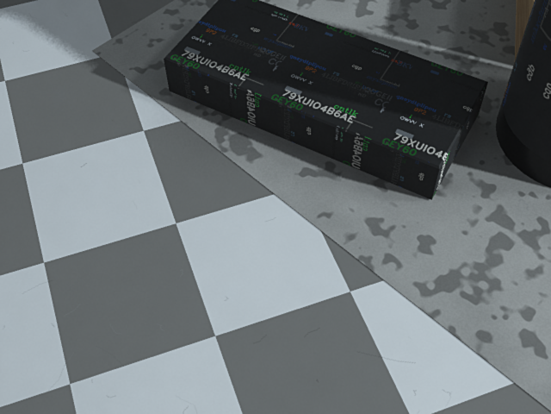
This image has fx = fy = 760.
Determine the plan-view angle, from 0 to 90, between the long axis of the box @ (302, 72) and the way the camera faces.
60°

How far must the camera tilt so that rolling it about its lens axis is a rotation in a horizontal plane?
36°

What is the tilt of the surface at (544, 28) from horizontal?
90°

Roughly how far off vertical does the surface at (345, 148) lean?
0°

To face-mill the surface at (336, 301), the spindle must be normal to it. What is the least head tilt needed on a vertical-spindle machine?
0°

